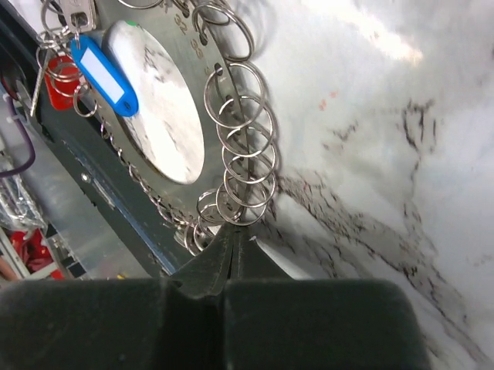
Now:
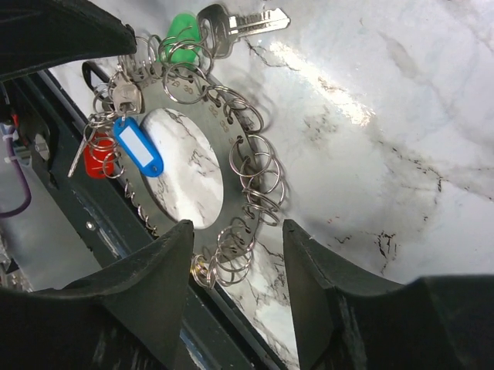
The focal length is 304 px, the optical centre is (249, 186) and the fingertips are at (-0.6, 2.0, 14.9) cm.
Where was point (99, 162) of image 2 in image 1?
[64, 96]
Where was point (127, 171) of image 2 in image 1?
[101, 108]
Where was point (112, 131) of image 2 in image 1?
[71, 55]
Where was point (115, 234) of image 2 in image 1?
[109, 184]
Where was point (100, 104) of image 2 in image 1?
[56, 17]
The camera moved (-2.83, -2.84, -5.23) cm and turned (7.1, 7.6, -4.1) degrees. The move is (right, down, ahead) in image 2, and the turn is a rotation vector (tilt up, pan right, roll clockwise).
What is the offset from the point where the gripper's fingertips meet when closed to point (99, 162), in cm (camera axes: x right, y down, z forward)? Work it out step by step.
Match in image 1: (64, 96)
Lens distortion: small
Without the rotation = (64, 96) rotated by (-7.1, -7.6, 4.1) degrees = (17, 114)
Parallax in x = 17 - 99 = -82 px
Pixels from centre = 17 - 249 = -232 px
Depth = (focal length · move right - pixels from centre · move ahead) / parallax = (304 · (-2.83) - (-232) · (-5.23)) / (-82) = (-860.32 - 1213.36) / (-82) = -2073.68 / (-82) = 25.3 cm
Right of the camera = (x - centre x) · depth / focal length = (99 - 249) · 25.3 / 304 = -12.5 cm
Down from the camera = (y - centre y) · depth / focal length = (162 - 186) · 25.3 / 304 = -2.0 cm
Offset = (right, down, depth) - fingertips = (-12.5, -2.0, 25.3) - (-0.6, 2.0, 14.9) = (-11.9, -4.0, 10.4) cm
If I closed now, would that point be between the fingertips? no
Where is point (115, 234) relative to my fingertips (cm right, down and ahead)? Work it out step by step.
Match in image 1: (109, 184)
Lens distortion: small
Without the rotation = (109, 184) rotated by (-7.1, -7.6, 4.1) degrees = (55, 211)
Parallax in x = 55 - 115 = -60 px
Pixels from centre = 55 - 249 = -194 px
Depth = (focal length · move right - pixels from centre · move ahead) / parallax = (304 · (-2.83) - (-194) · (-5.23)) / (-60) = (-860.32 - 1014.62) / (-60) = -1874.94 / (-60) = 31.2 cm
Right of the camera = (x - centre x) · depth / focal length = (115 - 249) · 31.2 / 304 = -13.8 cm
Down from the camera = (y - centre y) · depth / focal length = (234 - 186) · 31.2 / 304 = 4.9 cm
Offset = (right, down, depth) - fingertips = (-13.8, 4.9, 31.2) - (-0.6, 2.0, 14.9) = (-13.2, 2.9, 16.3) cm
If I closed now, would that point be between the fingertips? no
